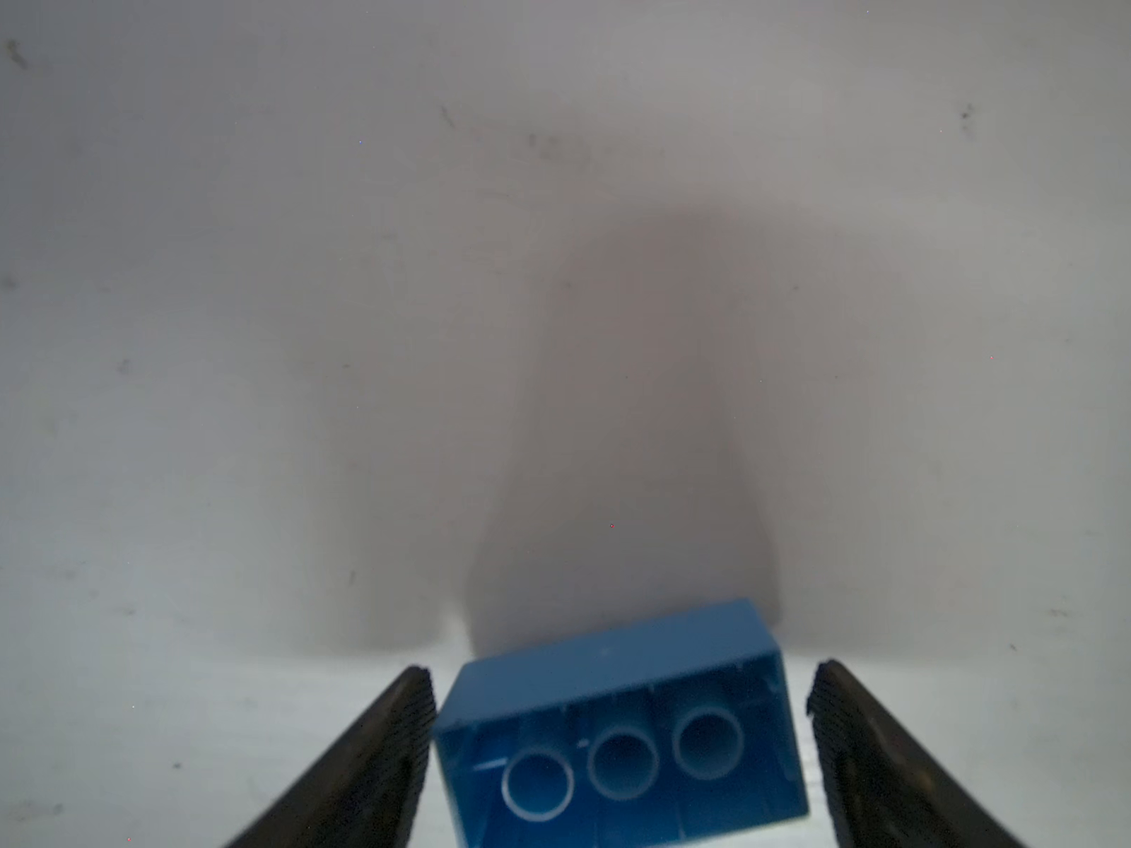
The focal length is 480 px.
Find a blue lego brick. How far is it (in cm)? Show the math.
Location: (617, 737)
Edge pixels: (445, 781), (788, 703)
Size in the image = sqrt((788 - 445)**2 + (781 - 703)**2) = 352 px
Actual size ~ 6.1 cm
Depth = focal length * actual size / size in the image = 480 * 6.1 / 352 = 8.3 cm
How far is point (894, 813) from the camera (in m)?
0.069
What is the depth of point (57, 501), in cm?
9.9
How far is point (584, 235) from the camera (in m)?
0.098
